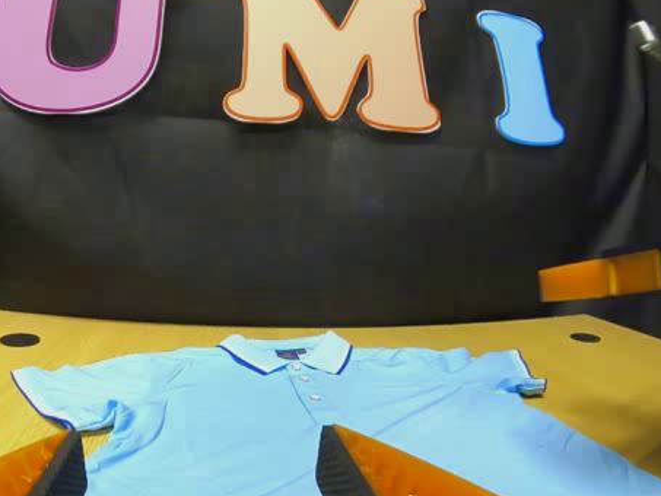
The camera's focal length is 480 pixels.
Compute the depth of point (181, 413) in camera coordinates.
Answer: 37.1 centimeters
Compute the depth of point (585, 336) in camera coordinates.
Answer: 67.2 centimeters
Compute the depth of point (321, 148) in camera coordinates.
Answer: 67.5 centimeters
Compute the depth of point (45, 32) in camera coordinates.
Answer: 53.3 centimeters
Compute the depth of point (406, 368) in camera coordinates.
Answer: 54.4 centimeters
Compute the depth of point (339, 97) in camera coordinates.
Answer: 67.6 centimeters
